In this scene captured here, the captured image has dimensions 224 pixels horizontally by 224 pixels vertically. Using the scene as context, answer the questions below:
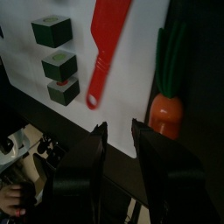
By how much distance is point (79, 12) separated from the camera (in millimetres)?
175

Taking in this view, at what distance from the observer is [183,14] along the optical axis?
4.95 inches

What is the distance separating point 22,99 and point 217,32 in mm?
422

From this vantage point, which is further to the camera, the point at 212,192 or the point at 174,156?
the point at 212,192

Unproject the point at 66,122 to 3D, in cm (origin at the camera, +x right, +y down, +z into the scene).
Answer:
(-10.5, 1.9, 31.0)

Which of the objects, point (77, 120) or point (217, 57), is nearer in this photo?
point (217, 57)

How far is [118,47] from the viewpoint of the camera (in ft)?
0.558

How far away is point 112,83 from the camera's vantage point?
7.80 inches

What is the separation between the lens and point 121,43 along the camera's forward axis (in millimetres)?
166

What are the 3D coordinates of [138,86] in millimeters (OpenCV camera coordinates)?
(34, -24, 179)

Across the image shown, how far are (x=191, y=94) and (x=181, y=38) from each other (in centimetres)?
5.6

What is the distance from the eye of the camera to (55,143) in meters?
0.377

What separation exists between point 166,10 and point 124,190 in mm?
272

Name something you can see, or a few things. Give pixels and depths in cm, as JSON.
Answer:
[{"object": "carrot", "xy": [164, 114], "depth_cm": 15.1}, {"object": "slices", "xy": [60, 63], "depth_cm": 18.3}]

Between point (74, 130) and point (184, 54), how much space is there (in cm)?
24.5

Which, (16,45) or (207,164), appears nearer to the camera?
(207,164)

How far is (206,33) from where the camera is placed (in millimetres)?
124

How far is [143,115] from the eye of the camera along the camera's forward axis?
0.194m
